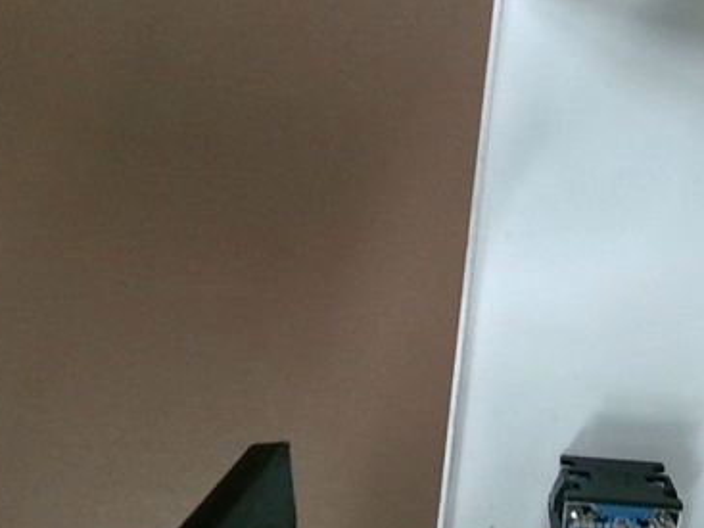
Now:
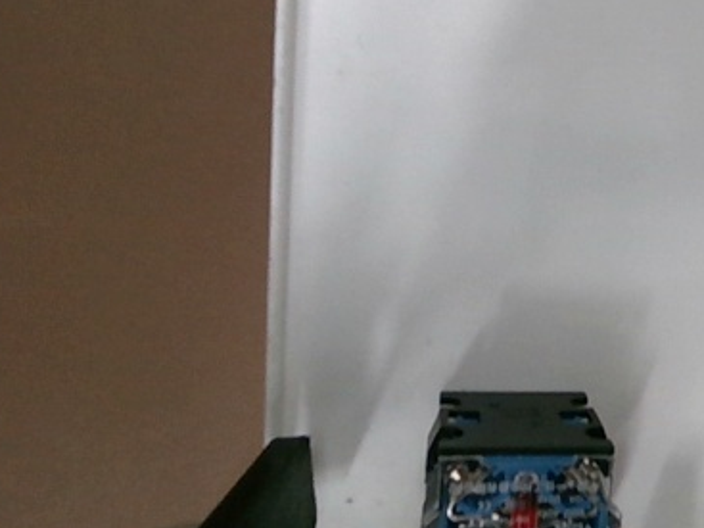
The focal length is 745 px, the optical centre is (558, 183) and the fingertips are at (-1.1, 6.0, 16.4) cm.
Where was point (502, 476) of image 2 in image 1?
[606, 518]
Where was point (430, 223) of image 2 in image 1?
[561, 337]
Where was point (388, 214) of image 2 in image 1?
[534, 328]
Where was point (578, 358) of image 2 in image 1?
[658, 441]
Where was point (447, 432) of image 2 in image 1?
[569, 485]
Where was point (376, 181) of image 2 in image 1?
[527, 306]
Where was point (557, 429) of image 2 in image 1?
[643, 488]
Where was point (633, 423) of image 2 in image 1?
[697, 489]
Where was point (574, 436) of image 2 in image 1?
[655, 495]
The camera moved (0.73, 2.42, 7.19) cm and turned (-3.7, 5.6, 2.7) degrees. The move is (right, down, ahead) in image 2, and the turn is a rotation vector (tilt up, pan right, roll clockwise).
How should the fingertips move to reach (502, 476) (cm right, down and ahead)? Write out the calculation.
Match in image 1: (606, 518)
Lens distortion: small
With the camera's turn undone = (606, 518) rotated by (3.7, -5.6, -2.7) degrees = (547, 460)
Disparity in x = 547 - 502 = 45 px
Pixels from centre = 547 - 558 = -11 px
Depth = (focal length × move right - pixels from centre × move ahead) / disparity = (745 × 0.73 - (-11) × 7.19) / 45 = (543.85 - (-79.09)) / 45 = 622.94 / 45 = 13.8 cm
Right of the camera = (x - centre x) × depth / focal length = (502 - 558) × 13.8 / 745 = -1.0 cm
Down from the camera = (y - centre y) × depth / focal length = (476 - 183) × 13.8 / 745 = 5.4 cm
From the fingertips = (right, down, depth) - fingertips = (-1.0, 5.4, 13.8) - (-1.1, 6.0, 16.4) = (0.1, -0.6, -2.6) cm
If I closed now, would that point be between the fingertips? maybe
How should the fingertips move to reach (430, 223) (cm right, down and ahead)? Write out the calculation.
Match in image 1: (561, 337)
Lens distortion: small
With the camera's turn undone = (561, 337) rotated by (3.7, -5.6, -2.7) degrees = (494, 289)
Disparity in y = 289 - 223 = 66 px
Pixels from centre = 289 - 183 = 106 px
Depth = (focal length × move down - pixels from centre × move ahead) / disparity = (745 × 2.42 - 106 × 7.19) / 66 = (1802.9 - 762.14) / 66 = 1040.76 / 66 = 15.8 cm
Right of the camera = (x - centre x) × depth / focal length = (430 - 558) × 15.8 / 745 = -2.7 cm
Down from the camera = (y - centre y) × depth / focal length = (223 - 183) × 15.8 / 745 = 0.8 cm
From the fingertips = (right, down, depth) - fingertips = (-2.7, 0.8, 15.8) - (-1.1, 6.0, 16.4) = (-1.6, -5.2, -0.6) cm
If I closed now, would that point be between the fingertips? no
